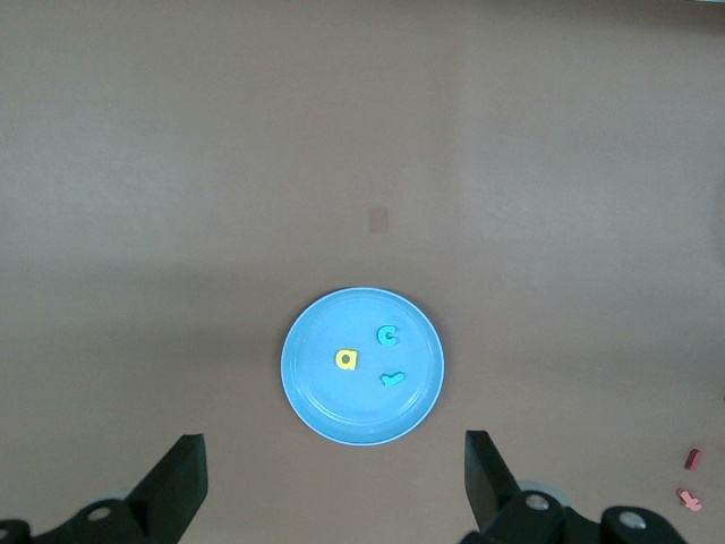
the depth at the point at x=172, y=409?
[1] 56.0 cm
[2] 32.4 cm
[1]
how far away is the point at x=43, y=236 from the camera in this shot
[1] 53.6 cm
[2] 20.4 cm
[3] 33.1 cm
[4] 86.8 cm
[1]
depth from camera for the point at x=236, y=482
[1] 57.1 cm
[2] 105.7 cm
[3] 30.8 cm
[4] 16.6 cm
[1]
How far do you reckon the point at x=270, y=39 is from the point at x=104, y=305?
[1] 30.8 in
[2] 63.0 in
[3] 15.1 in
[3]
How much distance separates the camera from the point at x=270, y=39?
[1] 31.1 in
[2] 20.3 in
[2]
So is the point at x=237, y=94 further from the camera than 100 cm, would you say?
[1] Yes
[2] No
[2]
